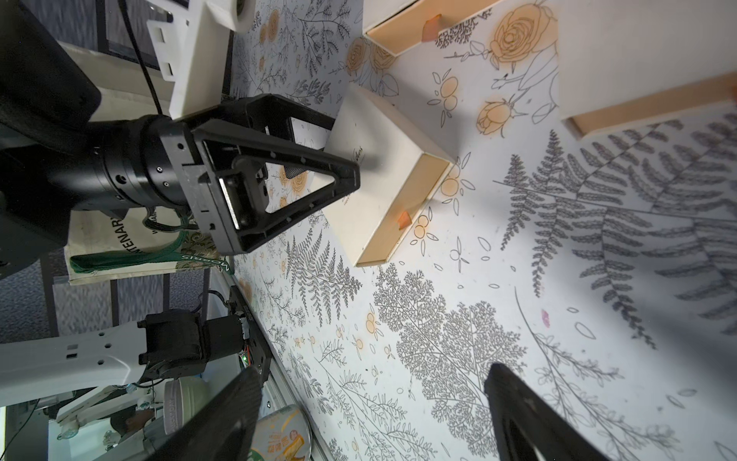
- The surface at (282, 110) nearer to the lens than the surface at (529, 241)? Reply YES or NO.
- NO.
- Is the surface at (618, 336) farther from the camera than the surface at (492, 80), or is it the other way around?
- The surface at (492, 80).
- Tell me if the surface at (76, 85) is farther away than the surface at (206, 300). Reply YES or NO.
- NO.
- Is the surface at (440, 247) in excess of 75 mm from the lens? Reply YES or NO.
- YES.
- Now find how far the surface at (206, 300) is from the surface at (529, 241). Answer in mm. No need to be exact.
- About 798 mm.
